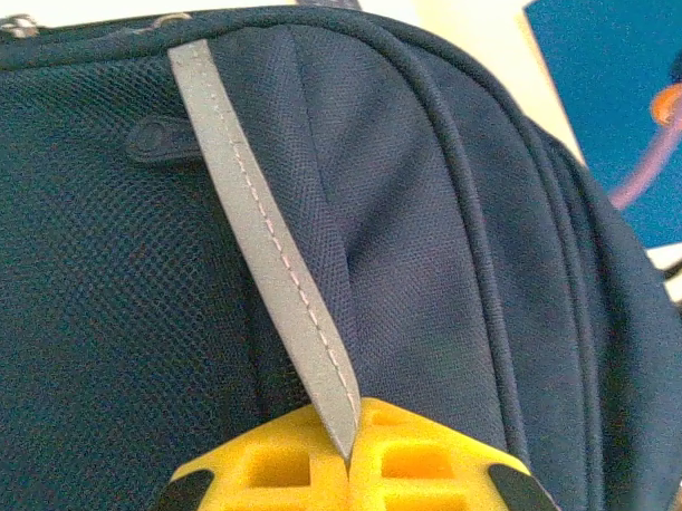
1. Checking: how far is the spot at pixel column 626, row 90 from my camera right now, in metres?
0.612 m
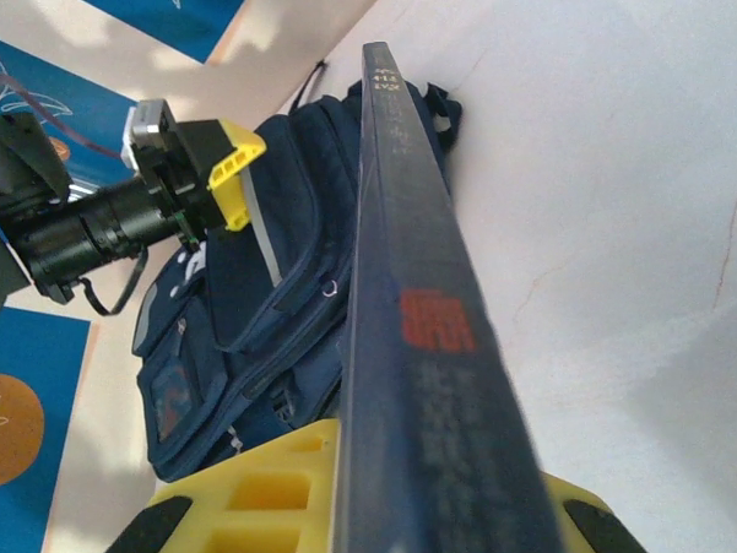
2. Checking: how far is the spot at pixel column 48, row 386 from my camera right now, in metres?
0.755 m
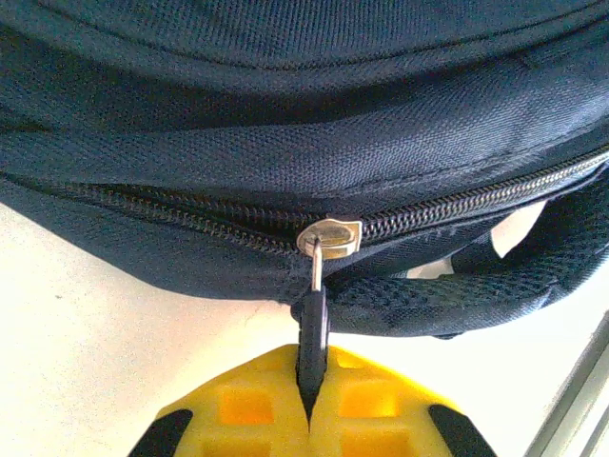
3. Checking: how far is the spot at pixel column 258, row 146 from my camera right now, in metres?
0.085 m
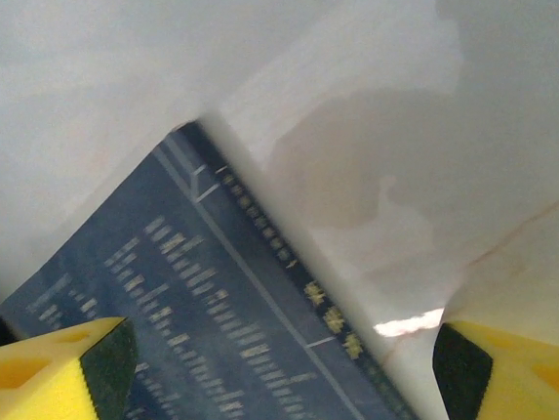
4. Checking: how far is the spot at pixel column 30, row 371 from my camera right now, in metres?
0.071 m
